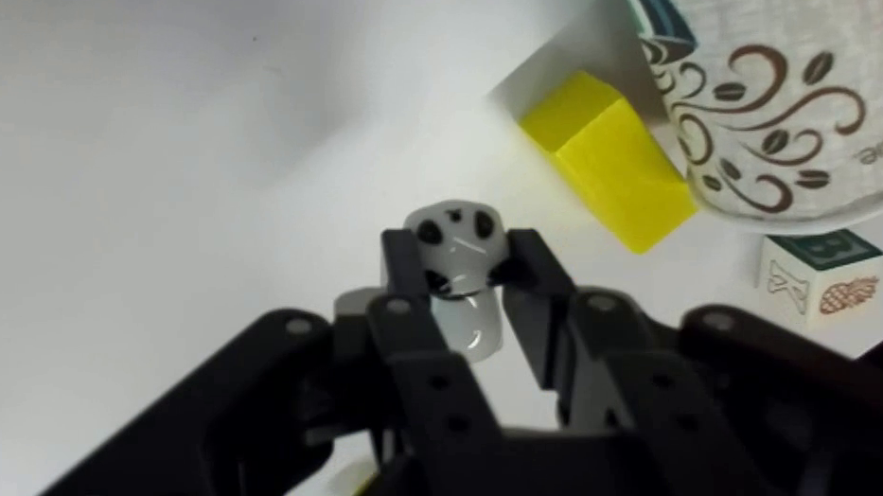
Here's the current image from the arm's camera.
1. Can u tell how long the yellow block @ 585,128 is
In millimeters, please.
65
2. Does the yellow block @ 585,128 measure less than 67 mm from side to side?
yep
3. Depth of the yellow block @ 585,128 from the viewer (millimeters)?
222
